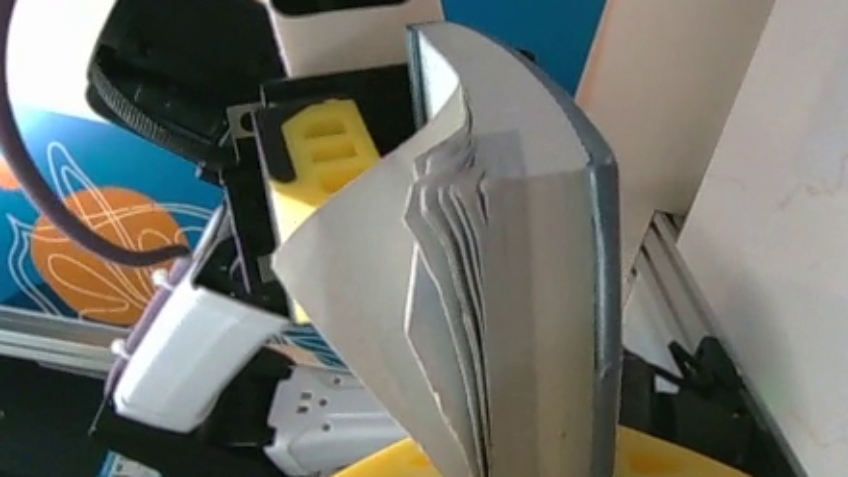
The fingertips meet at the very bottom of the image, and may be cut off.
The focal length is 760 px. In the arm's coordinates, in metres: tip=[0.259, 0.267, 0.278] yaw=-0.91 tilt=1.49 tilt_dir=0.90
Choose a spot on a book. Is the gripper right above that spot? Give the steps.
Book: at (533, 289)
Going straight down, the gripper lands: right of the picture
Error right in the picture ≈ 0.033 m (measured parallel to the ground, though from here the point appears left of the landing spot)
Error up in the picture ≈ -0.003 m
Picture right, in the arm's axes = (cos(yaw), sin(yaw)) = (cos(-0.91), sin(-0.91)) = (0.614, -0.790)
Picture up, in the arm's axes = (-sin(yaw), cos(yaw)) = (0.790, 0.614)
Move = error right × picture right + error up × picture up = 0.033 × (0.614, -0.790) + (-0.003) × (0.790, 0.614) = (0.018, -0.028) m
New position = tip + move = (0.259, 0.267) + (0.018, -0.028) = (0.277, 0.239) m
Length of the move = √(0.018² + (-0.028)²) = 0.033 m
Lined up (within 0.02 m)? 0.033 ≥ 0.02, so no
